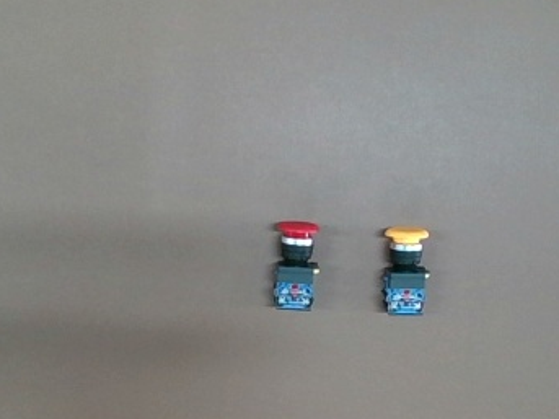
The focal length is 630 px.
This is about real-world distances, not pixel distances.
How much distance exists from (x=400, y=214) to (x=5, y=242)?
0.364 metres

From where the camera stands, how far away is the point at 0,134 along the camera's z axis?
1.882 feet

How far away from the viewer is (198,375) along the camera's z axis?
59.0 cm

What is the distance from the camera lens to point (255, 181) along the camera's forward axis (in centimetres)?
58.1

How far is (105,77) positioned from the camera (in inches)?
22.55

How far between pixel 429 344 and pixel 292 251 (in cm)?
16.4

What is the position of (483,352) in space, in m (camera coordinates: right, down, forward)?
(0.197, 0.138, 0.595)

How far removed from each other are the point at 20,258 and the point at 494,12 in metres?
0.482

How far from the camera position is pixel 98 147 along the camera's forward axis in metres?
0.576

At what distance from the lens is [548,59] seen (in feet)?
1.901

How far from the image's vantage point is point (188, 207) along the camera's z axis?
0.581m

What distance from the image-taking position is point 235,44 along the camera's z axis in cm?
57.3

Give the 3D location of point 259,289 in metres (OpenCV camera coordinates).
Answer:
(-0.018, 0.075, 0.587)

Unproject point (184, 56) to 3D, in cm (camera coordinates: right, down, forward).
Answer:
(-8.3, -13.3, 57.3)

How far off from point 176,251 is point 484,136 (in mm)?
301

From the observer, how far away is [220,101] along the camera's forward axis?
57.6 centimetres

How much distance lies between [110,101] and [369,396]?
1.196 ft

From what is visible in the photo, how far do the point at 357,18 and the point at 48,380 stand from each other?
438mm
